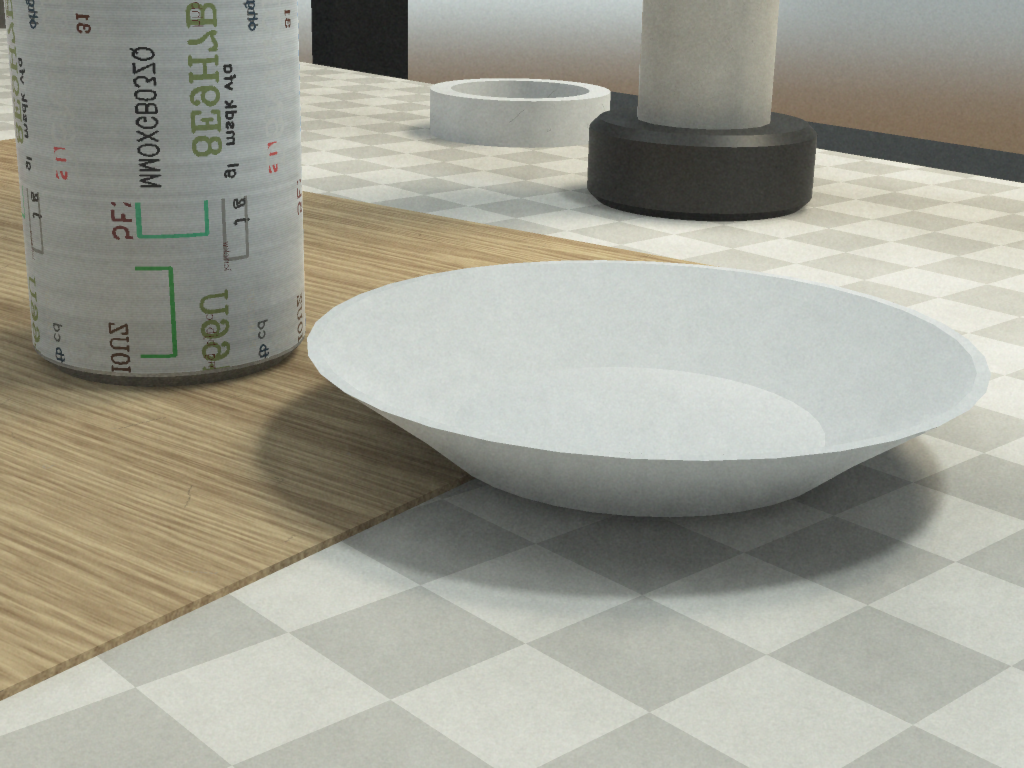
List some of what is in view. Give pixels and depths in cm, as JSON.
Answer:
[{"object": "plate", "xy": [647, 379], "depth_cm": 38.3}]

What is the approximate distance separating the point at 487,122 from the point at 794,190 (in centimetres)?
21.1

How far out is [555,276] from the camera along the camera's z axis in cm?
41.1

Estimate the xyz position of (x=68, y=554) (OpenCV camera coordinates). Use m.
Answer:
(-0.086, 0.033, 0.285)

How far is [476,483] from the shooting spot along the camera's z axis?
1.078 ft

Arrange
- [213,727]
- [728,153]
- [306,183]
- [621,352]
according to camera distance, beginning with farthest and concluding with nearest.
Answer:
[306,183], [728,153], [621,352], [213,727]

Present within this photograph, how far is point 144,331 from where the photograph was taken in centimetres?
37.3

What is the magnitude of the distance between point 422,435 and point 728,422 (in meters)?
0.087

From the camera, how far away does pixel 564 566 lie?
11.37 inches

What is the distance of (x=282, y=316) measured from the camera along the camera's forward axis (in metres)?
0.394

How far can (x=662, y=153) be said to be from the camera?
0.594 metres

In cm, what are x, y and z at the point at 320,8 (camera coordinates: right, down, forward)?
(-27.3, -53.5, 209.6)

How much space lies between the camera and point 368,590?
0.909 feet

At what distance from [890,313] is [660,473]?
123mm

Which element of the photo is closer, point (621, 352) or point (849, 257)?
point (621, 352)

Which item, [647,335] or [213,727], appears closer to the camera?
[213,727]

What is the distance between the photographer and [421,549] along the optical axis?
0.295 meters

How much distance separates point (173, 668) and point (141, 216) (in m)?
0.150
